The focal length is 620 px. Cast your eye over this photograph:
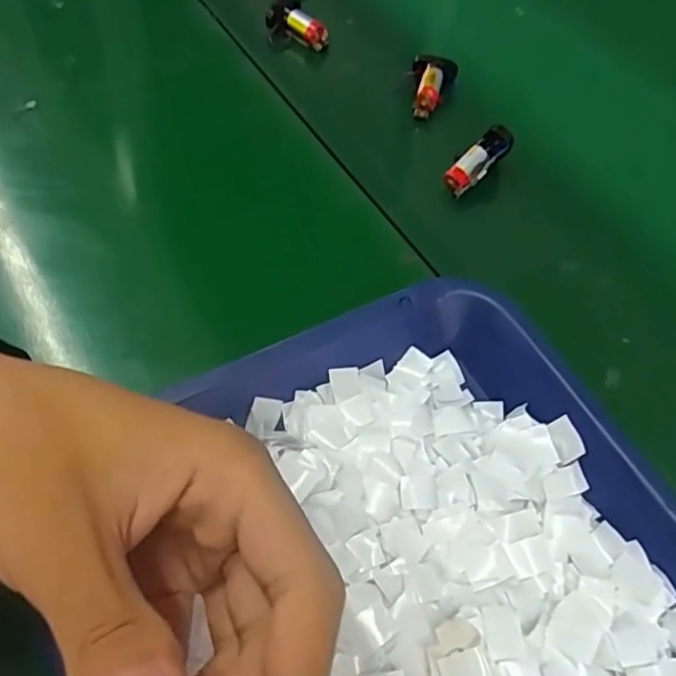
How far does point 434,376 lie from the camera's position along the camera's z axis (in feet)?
1.06

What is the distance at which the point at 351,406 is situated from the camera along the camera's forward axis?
0.30m

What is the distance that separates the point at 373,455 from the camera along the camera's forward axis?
287 mm

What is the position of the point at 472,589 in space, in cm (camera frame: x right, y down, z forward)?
(5.7, 10.6, 26.2)

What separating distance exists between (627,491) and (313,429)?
0.14 metres

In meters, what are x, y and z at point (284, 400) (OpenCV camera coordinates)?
(-0.026, 0.030, 0.302)

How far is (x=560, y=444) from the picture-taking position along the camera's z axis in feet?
0.97

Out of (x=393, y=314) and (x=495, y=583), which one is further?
(x=393, y=314)

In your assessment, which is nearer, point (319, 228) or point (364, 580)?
point (364, 580)

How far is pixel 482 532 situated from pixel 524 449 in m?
0.05

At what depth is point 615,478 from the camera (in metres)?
0.28

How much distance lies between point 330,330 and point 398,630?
0.14 metres

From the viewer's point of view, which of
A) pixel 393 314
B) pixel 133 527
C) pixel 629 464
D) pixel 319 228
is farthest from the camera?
pixel 319 228

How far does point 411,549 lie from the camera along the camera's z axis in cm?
26.7

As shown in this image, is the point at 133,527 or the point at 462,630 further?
the point at 462,630

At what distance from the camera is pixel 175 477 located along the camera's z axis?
15.5 centimetres

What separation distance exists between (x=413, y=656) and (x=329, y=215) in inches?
25.52

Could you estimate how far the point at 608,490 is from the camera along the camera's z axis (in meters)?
0.28

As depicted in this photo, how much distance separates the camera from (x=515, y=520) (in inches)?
10.91

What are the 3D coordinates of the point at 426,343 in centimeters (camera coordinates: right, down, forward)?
(4.7, 0.3, 33.0)

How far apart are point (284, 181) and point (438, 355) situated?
20.26 inches

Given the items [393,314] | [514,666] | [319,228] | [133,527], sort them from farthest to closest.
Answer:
[319,228]
[393,314]
[514,666]
[133,527]

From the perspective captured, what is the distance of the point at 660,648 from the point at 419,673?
9.9 centimetres
